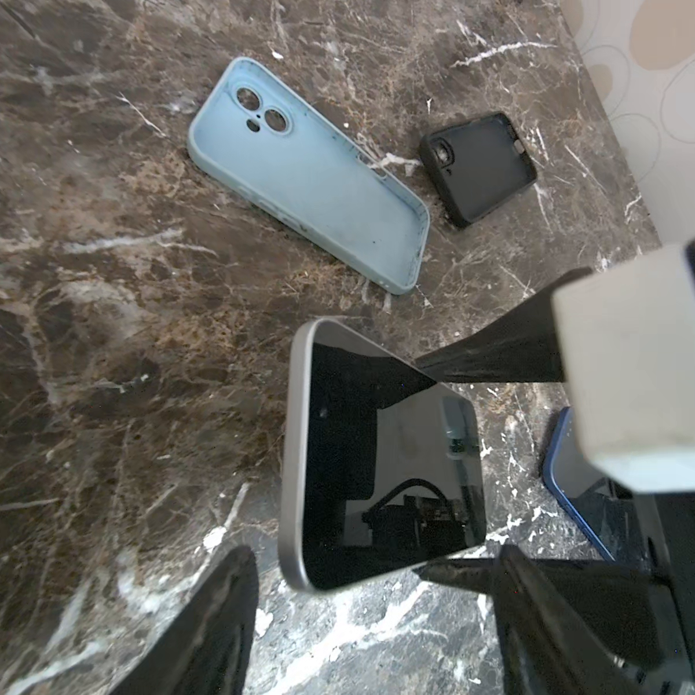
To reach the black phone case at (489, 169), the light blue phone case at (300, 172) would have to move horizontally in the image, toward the right.
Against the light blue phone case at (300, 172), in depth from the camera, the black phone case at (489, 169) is farther.
